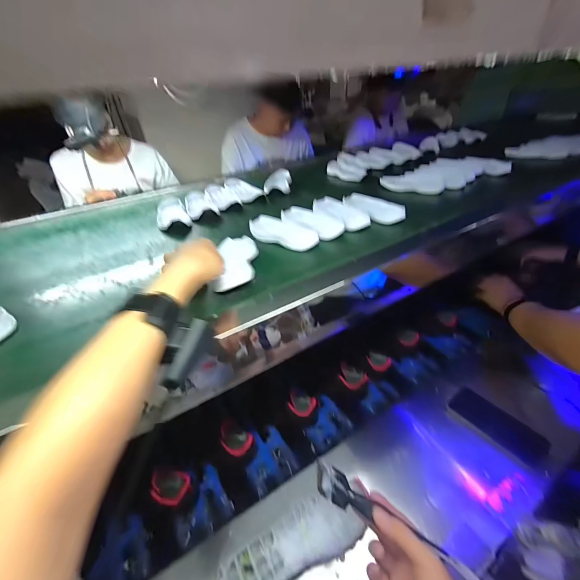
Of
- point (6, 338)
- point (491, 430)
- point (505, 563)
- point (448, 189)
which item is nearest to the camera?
point (6, 338)

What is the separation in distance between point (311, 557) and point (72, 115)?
125.7cm

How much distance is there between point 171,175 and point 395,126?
1552 mm

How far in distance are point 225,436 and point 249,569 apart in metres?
0.195

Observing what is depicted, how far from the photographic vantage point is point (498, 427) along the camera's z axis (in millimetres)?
556

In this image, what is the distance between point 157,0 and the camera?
3.501ft

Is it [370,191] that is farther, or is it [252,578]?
[370,191]

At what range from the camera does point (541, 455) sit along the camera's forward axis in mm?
495

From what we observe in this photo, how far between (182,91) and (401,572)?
1676 millimetres

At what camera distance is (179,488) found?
0.494 m

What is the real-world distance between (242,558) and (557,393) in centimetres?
67.1

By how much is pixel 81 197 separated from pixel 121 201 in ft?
1.731

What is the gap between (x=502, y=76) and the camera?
5.708ft

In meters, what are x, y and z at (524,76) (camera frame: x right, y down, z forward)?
(1.301, -1.183, 1.628)

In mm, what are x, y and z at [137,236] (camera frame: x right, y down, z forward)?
(-323, -113, 622)

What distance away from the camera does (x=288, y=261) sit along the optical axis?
0.475 metres

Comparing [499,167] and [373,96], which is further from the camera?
[373,96]

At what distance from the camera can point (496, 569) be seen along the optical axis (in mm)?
445

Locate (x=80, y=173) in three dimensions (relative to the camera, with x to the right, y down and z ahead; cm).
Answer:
(-83.0, -46.3, 116.3)

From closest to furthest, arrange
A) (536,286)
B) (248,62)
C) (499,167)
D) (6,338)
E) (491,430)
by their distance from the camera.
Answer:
(6,338) < (491,430) < (499,167) < (536,286) < (248,62)

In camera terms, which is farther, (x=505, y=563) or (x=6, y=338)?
(x=505, y=563)

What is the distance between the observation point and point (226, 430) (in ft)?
1.847

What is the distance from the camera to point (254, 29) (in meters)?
1.290
